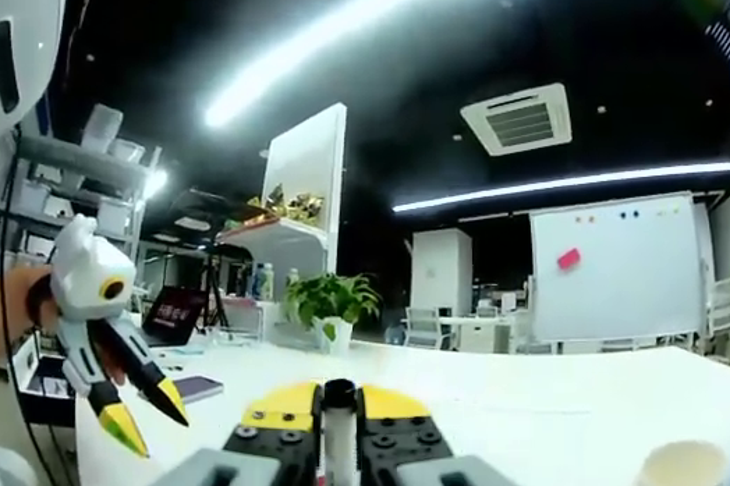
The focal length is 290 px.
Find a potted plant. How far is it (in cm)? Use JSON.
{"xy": [328, 302], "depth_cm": 104.3}
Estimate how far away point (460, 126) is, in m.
2.688
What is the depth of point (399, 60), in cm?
200.2
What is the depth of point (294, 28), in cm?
178.0
